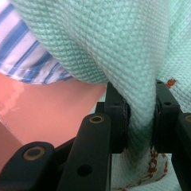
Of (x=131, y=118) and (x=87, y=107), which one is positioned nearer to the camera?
(x=131, y=118)

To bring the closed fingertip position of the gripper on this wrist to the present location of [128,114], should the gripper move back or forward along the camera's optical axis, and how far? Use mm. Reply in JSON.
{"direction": "back", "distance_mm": 23}

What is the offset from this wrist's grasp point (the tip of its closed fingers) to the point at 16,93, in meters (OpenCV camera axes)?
(-0.088, -0.004, 0.036)

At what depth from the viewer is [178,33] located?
4.35 inches

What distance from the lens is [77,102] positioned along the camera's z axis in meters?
0.136

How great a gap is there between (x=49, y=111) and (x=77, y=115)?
0.072 feet

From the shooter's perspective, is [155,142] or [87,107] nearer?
[155,142]

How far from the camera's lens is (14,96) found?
14.5 cm

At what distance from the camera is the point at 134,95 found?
0.080 meters

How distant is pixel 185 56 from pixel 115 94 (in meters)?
0.061

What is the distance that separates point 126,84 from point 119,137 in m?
0.026

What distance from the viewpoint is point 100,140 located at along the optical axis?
2.51 inches

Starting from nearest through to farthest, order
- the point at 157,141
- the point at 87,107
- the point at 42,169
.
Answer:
the point at 42,169 → the point at 157,141 → the point at 87,107

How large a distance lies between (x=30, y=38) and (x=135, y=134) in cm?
8.3

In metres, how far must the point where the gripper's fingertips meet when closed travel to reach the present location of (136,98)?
0.030

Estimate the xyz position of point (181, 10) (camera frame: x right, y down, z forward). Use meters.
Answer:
(0.057, -0.056, 0.106)

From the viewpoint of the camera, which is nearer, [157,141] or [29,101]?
[157,141]

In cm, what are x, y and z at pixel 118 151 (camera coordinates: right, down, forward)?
(1.1, 2.8, 8.6)

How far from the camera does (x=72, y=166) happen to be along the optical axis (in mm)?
54

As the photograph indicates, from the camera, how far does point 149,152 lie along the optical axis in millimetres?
89

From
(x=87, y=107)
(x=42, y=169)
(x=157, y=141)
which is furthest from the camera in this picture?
(x=87, y=107)

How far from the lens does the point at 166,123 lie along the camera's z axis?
0.254 feet

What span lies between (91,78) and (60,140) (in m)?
0.065

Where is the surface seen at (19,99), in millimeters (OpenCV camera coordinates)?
(-58, 3, 145)

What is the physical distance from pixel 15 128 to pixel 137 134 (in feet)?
0.350

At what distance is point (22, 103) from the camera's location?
0.145 metres
